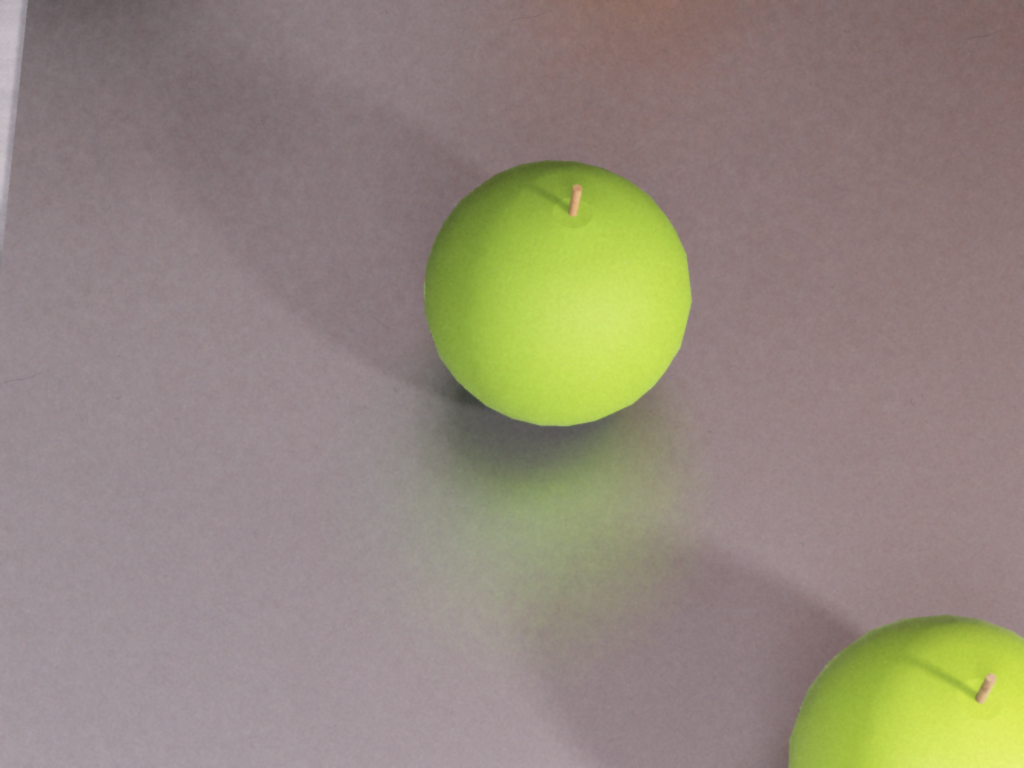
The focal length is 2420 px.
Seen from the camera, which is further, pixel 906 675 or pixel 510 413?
pixel 510 413

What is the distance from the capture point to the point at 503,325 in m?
0.650

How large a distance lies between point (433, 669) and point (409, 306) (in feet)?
0.404

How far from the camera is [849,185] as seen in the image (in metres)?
0.766

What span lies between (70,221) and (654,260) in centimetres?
18.4

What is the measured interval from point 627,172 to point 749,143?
0.141ft

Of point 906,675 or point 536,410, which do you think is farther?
point 536,410

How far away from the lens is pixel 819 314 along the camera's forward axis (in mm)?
733

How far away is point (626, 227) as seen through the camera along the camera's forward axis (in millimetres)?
656

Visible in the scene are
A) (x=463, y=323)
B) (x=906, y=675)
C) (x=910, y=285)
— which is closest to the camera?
(x=906, y=675)

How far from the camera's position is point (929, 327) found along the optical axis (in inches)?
28.91

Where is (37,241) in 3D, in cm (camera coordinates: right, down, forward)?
(-14.1, -4.2, 71.8)

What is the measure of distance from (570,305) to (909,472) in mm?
123

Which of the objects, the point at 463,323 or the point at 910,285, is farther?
the point at 910,285

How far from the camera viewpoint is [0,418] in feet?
2.227

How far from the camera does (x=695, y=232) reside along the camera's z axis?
0.747 metres

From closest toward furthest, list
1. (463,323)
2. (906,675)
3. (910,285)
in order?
(906,675)
(463,323)
(910,285)

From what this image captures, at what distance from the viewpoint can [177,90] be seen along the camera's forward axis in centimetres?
76.0

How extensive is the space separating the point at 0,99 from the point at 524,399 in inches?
8.15

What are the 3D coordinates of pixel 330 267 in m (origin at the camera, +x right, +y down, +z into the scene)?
(-0.054, -0.035, 0.724)

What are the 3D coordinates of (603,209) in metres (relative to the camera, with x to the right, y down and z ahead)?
(0.025, -0.047, 0.657)

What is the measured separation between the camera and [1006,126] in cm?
78.9

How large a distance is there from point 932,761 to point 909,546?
4.95 inches
